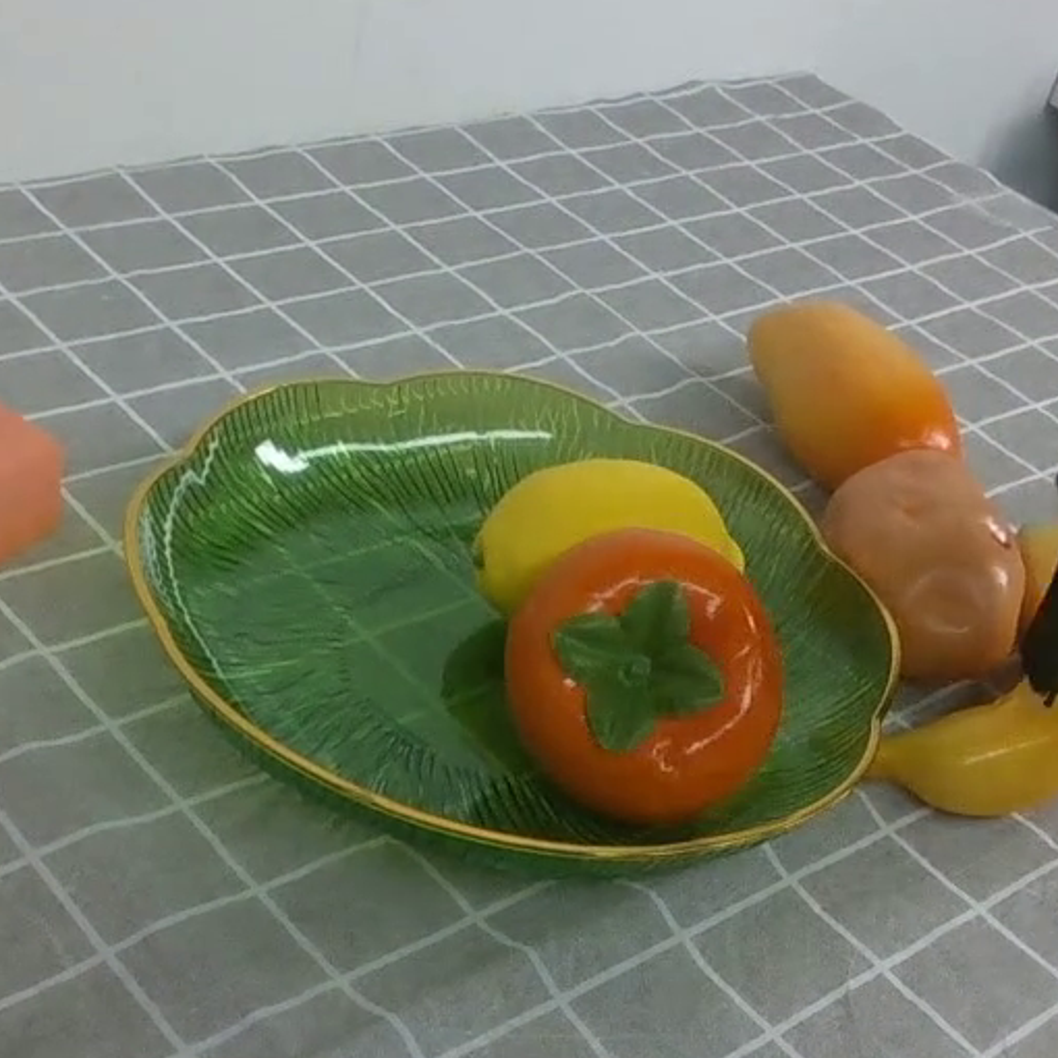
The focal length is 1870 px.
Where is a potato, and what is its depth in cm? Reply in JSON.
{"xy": [915, 527], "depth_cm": 66.5}
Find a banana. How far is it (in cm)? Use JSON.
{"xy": [990, 762], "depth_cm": 62.2}
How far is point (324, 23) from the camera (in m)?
0.935
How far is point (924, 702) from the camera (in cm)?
66.9
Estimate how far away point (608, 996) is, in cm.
55.1
